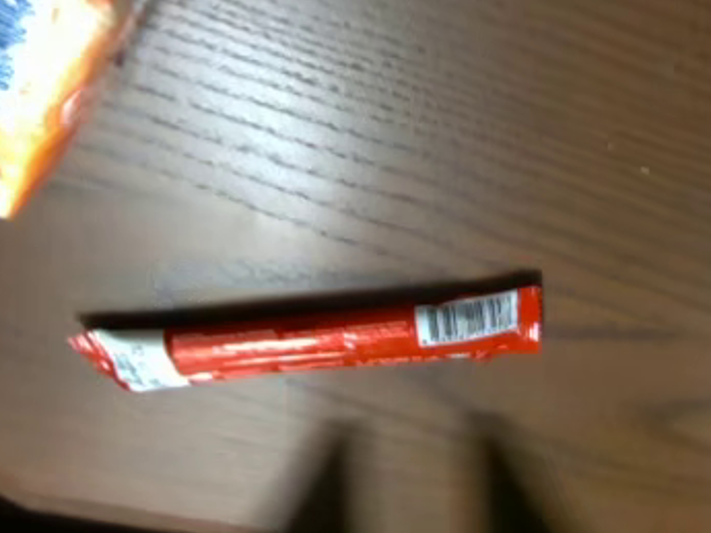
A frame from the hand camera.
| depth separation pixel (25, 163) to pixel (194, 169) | 5.8cm. |
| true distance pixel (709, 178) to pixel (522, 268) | 6.1cm. |
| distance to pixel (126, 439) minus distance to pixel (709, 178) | 10.0cm. |
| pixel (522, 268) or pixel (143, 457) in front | Pixel (522, 268). |
